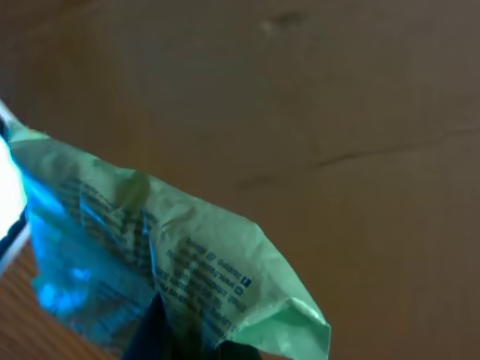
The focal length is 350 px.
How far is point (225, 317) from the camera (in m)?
0.07
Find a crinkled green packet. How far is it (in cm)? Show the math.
Position in the image: (131, 240)
Edges: (29, 223), (328, 342)
Size in the image = √((328 - 29)² + (342 - 223)²) = 322 px
Actual size ≈ 8.7 cm
Depth = focal length × actual size / size in the image = 350 × 8.7 / 322 = 9.5 cm
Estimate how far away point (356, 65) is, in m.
0.20
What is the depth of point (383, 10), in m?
0.18
